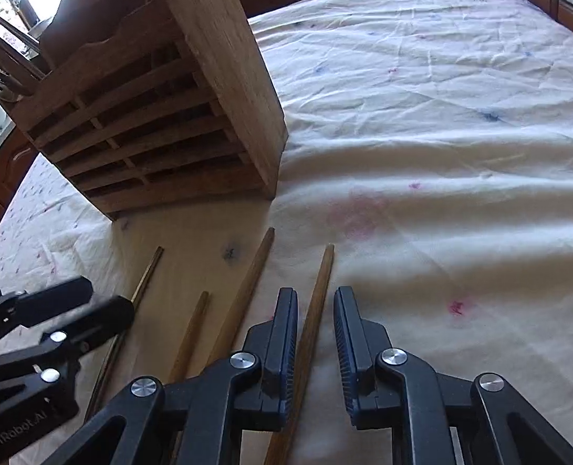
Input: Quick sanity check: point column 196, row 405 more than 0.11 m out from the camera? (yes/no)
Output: no
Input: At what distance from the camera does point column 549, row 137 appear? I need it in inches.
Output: 5.0 in.
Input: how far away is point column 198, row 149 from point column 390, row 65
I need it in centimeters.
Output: Somewhere around 15.8 cm.
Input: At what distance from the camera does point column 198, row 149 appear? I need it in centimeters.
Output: Estimated at 15.1 cm.
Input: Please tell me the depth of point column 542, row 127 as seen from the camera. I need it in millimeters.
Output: Around 132 mm.
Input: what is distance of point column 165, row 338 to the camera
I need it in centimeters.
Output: Somewhere near 14.7 cm.
